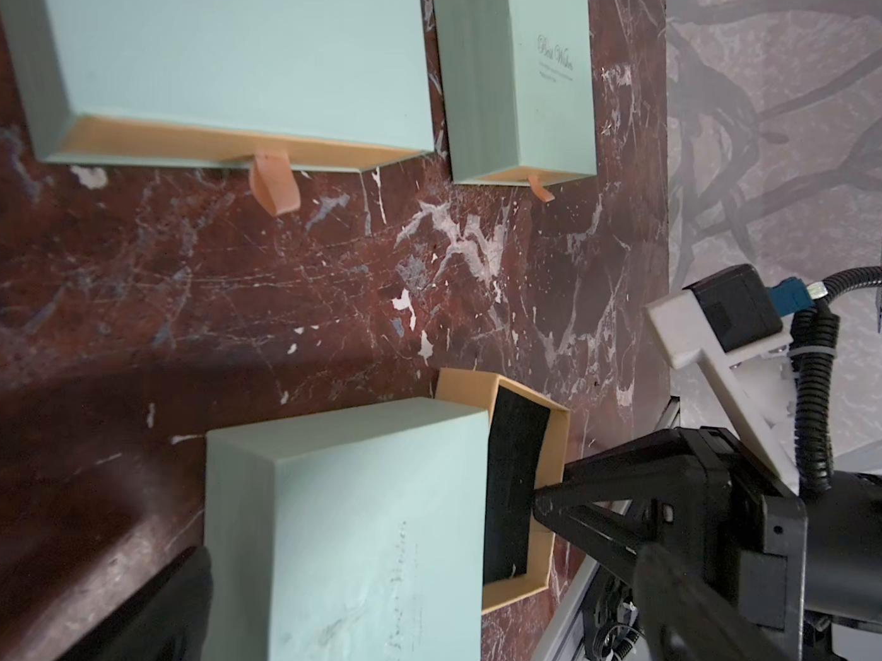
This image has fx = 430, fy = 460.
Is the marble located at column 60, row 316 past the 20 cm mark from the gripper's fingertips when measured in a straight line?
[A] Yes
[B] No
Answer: [B] No
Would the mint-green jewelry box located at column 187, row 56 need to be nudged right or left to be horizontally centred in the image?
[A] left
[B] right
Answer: [B] right
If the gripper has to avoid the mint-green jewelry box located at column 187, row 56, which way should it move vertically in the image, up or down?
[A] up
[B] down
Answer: [B] down
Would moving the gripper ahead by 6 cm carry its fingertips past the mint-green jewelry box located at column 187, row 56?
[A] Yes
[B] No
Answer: [A] Yes
